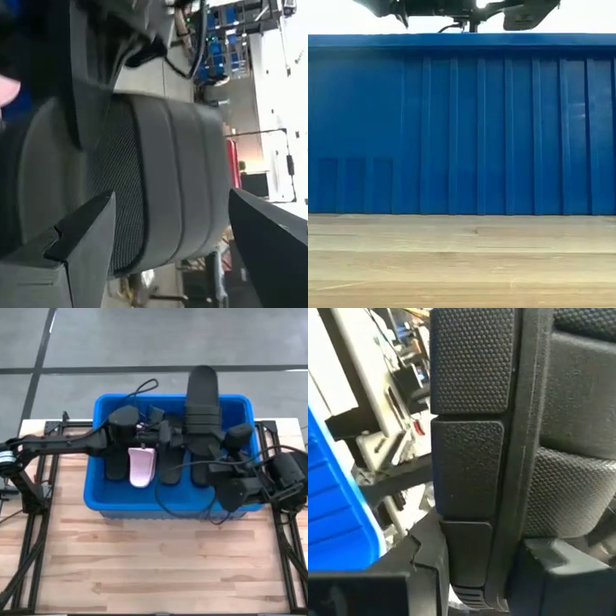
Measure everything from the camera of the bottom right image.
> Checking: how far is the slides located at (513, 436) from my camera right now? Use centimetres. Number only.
6.8
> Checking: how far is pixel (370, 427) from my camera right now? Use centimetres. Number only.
76.6
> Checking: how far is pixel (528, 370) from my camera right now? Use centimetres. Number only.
6.3
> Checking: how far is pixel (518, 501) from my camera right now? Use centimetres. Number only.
7.4
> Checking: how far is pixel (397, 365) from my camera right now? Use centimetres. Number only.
106.8
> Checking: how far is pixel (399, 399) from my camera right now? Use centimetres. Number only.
95.1
